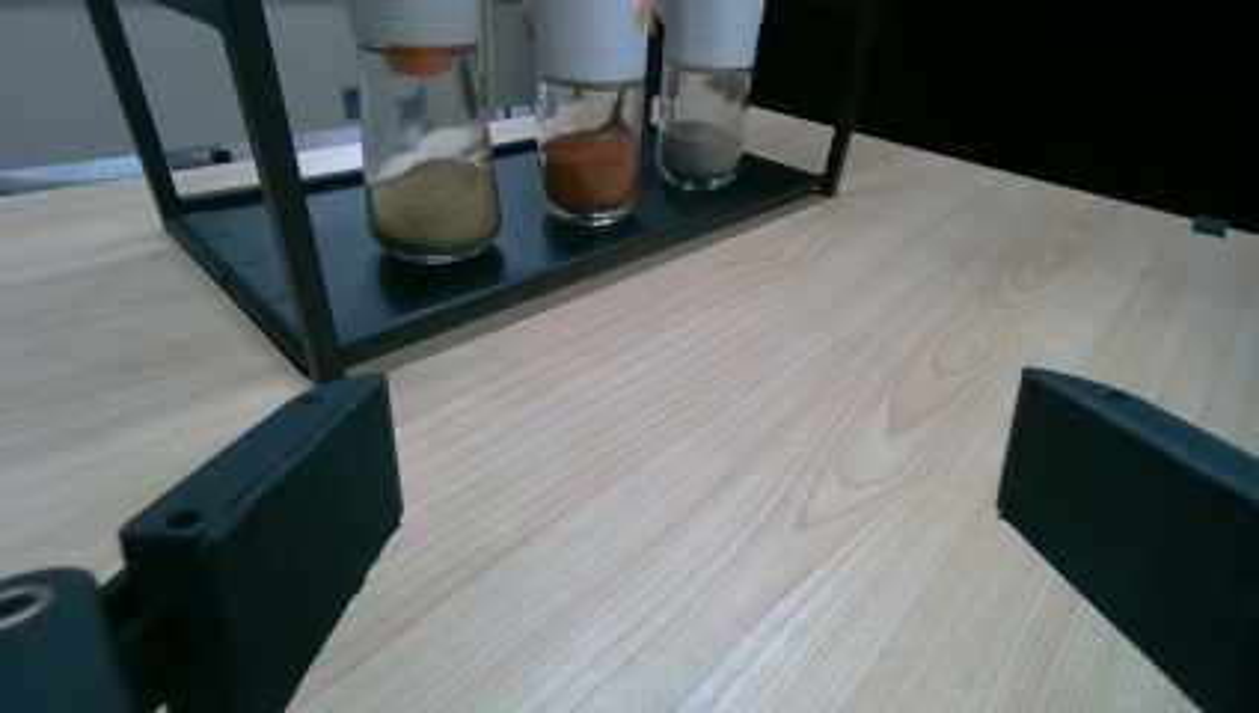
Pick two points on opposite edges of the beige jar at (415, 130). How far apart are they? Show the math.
Physical size ≈ 6.0 cm
Opposite edges: (363, 135), (487, 125)
Size in pixels = √((487 − 363)² + (135 − 125)²) = 124 px
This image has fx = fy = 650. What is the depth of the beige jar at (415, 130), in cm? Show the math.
Depth = focal length × physical size / size in pixels = 650 × 6.0 / 124 = 31.5 cm
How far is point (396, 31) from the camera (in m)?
0.27
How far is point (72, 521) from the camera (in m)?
0.20
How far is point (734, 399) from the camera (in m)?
0.29
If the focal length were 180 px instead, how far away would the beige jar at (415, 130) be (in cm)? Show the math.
Depth = focal length × physical size / size in pixels = 180 × 6.0 / 124 = 8.7 cm
